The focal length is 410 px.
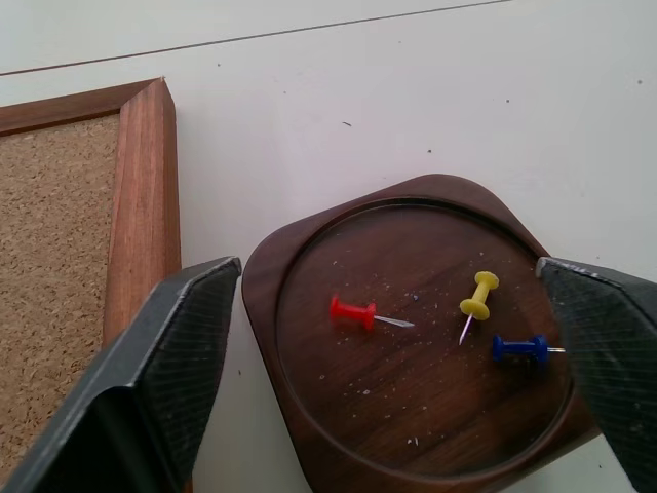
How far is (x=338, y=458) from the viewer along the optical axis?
101 mm

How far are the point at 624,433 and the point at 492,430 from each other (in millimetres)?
40

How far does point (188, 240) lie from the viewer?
15.0 centimetres

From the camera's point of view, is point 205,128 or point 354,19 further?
point 354,19

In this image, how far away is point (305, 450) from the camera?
4.00 inches

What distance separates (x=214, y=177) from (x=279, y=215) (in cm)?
3.4

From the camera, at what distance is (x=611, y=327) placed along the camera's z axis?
74 millimetres

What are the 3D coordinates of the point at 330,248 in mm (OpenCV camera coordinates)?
(2, 0, 138)

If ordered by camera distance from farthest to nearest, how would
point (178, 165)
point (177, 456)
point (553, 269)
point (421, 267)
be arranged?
point (178, 165)
point (421, 267)
point (553, 269)
point (177, 456)

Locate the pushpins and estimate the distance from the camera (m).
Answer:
(479, 294), 0.123 m

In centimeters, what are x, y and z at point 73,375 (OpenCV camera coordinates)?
(-7.1, 3.6, 11.4)

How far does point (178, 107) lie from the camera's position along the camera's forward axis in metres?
0.192

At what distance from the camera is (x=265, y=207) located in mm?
159

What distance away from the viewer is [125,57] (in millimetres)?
217

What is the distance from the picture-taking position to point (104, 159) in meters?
0.159

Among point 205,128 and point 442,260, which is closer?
point 442,260

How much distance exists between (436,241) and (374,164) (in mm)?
48

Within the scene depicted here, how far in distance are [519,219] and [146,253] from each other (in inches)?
5.45

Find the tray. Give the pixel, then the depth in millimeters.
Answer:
[410,359], 119 millimeters
